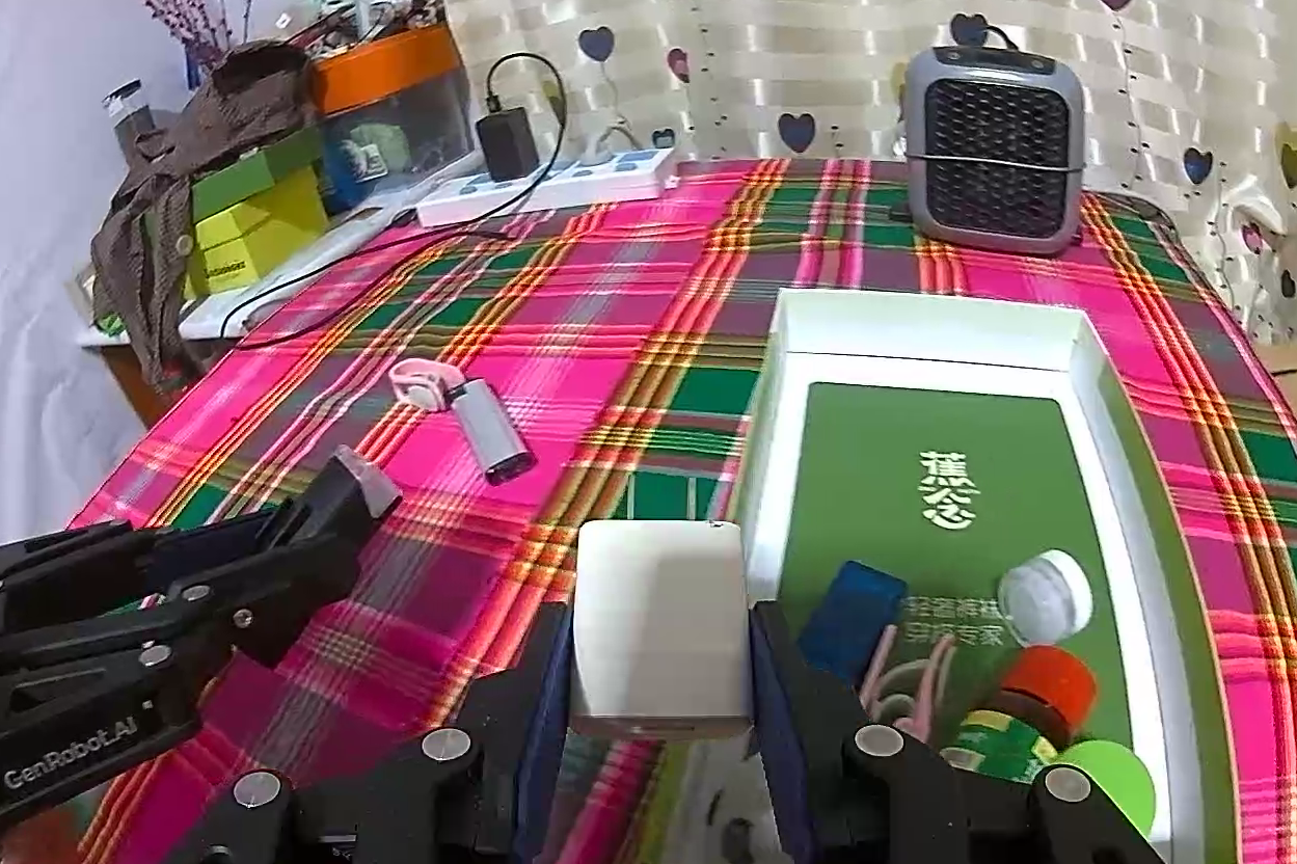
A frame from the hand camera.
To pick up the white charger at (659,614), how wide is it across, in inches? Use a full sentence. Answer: Edge to edge, the white charger at (659,614) spans 1.2 in.
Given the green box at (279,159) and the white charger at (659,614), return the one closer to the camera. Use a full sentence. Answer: The green box at (279,159) and the white charger at (659,614) differ in depth, and the closer of them is the white charger.
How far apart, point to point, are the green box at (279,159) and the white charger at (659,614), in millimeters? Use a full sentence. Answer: Between the green box at (279,159) and the white charger at (659,614), the distance is 712 mm.
